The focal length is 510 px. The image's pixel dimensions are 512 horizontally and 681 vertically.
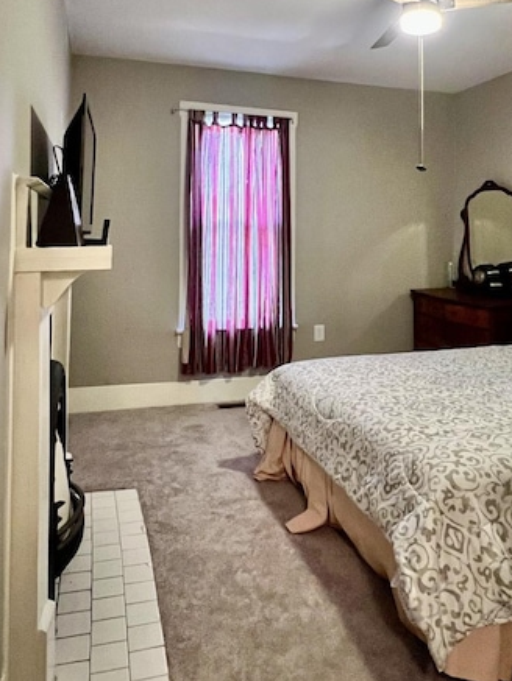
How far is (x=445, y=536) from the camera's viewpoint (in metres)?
1.57

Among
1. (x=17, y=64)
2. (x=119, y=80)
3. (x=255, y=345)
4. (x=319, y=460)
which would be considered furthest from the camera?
(x=255, y=345)

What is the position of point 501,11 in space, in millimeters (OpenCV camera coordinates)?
(1413, -1876, 2486)

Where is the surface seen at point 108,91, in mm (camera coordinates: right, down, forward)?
(-1101, -1875, 3542)

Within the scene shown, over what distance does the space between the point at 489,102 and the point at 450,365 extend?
102 inches

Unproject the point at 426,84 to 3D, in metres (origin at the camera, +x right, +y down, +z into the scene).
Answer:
(1.51, -2.25, 4.00)

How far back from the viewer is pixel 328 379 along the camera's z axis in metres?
2.49

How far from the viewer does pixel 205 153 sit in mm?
3729

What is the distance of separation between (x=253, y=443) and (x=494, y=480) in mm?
1865

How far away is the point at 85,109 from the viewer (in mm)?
1649

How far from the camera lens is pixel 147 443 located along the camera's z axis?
11.4 ft

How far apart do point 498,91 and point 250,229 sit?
2.34 meters

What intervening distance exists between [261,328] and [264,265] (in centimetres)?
50

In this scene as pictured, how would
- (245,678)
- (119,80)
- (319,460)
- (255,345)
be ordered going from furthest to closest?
(255,345)
(119,80)
(319,460)
(245,678)

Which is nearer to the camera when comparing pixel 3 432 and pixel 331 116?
pixel 3 432

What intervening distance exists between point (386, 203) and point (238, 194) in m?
1.38

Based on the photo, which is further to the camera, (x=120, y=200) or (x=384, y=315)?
(x=384, y=315)

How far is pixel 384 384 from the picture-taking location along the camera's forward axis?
7.73 ft

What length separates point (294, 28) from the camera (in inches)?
112

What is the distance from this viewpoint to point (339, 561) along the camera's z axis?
230 cm

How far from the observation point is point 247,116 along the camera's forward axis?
148 inches

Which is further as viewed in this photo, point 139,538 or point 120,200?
point 120,200

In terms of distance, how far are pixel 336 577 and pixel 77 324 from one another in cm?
253
